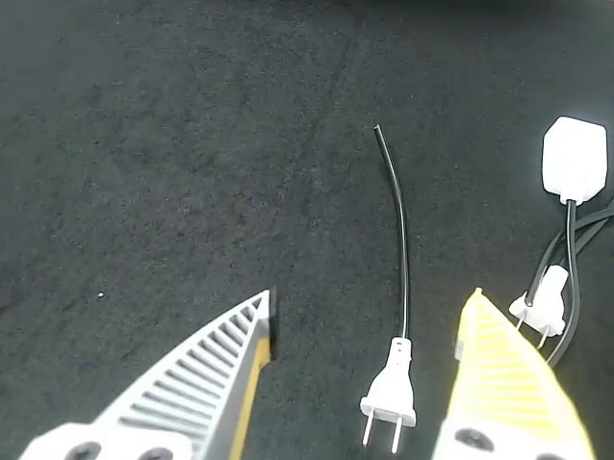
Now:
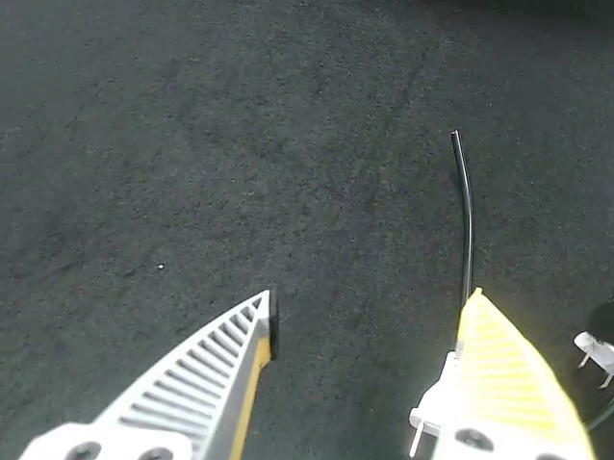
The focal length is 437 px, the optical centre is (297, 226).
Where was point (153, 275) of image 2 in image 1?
[93, 304]
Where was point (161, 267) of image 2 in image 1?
[101, 295]
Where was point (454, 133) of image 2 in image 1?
[376, 127]
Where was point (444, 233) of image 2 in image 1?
[378, 225]
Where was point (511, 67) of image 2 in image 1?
[427, 59]
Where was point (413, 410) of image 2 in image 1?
[363, 399]
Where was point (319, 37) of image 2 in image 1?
[240, 48]
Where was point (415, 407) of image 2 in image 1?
[364, 396]
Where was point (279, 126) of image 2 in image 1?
[209, 140]
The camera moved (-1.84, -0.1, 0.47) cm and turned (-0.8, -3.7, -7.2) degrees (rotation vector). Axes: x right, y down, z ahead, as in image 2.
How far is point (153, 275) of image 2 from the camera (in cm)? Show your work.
In image 1: (93, 304)
Lens distortion: small
With the camera's turn undone = (93, 304) rotated by (0.8, 3.7, 7.2) degrees = (119, 272)
Parallax in x = 119 − 153 = -34 px
Pixels from centre = 119 − 297 = -178 px
Depth = (focal length × move right − pixels from centre × move ahead) ÷ parallax = (437 × (-1.84) − (-178) × 0.47) ÷ (-34) = (-804.08 − (-83.66)) ÷ (-34) = -720.42 ÷ (-34) = 21.2 cm
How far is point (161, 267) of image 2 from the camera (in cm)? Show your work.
In image 1: (101, 295)
Lens distortion: small
With the camera's turn undone = (101, 295) rotated by (0.8, 3.7, 7.2) degrees = (128, 264)
Parallax in x = 128 − 161 = -33 px
Pixels from centre = 128 − 297 = -169 px
Depth = (focal length × move right − pixels from centre × move ahead) ÷ parallax = (437 × (-1.84) − (-169) × 0.47) ÷ (-33) = (-804.08 − (-79.43)) ÷ (-33) = -724.65 ÷ (-33) = 22.0 cm
